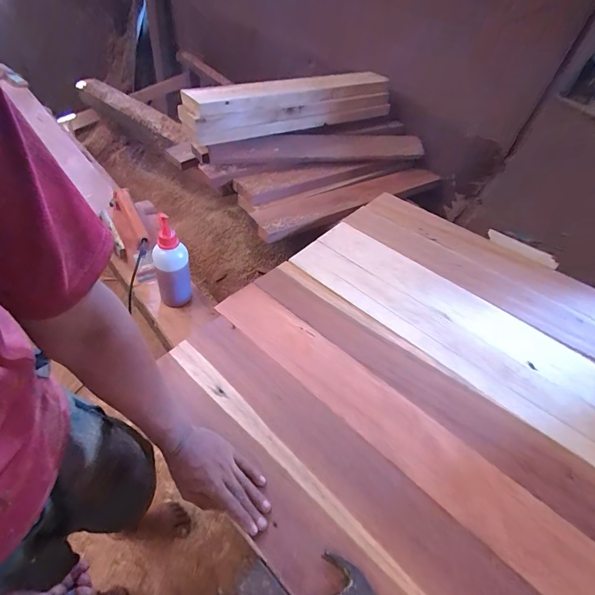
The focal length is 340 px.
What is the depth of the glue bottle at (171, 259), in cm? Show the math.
Edge pixels: (165, 213), (173, 307)
Real size ≈ 20.3 cm
Apparent size = √((173 − 165)² + (307 − 213)²) = 94 px
Depth = focal length × real size / apparent size = 340 × 20.3 / 94 = 73.4 cm
